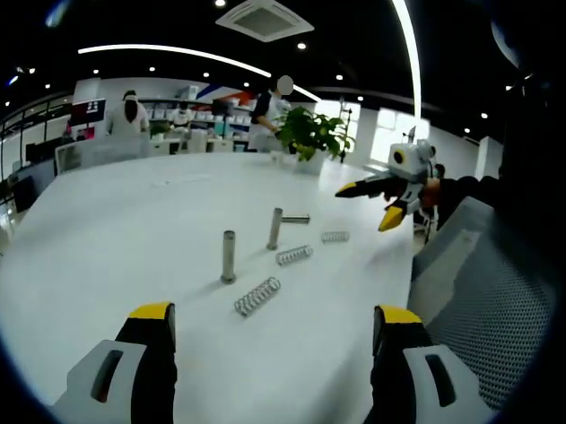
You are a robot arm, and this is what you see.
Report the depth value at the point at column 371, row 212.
497 mm
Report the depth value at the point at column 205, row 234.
264 mm
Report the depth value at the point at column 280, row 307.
166 mm
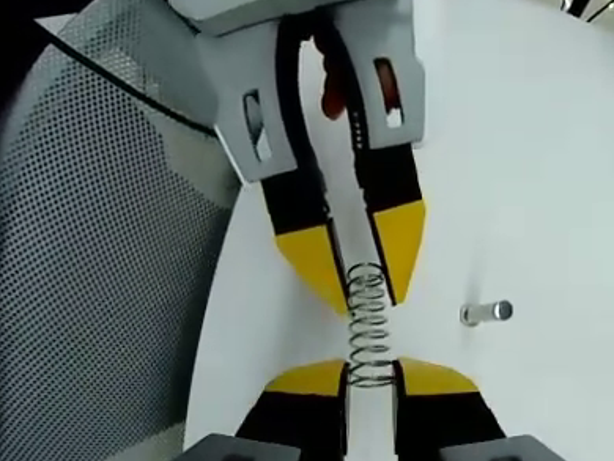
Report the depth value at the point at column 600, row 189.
215 mm
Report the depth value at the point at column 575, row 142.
232 mm
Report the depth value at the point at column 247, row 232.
248 mm
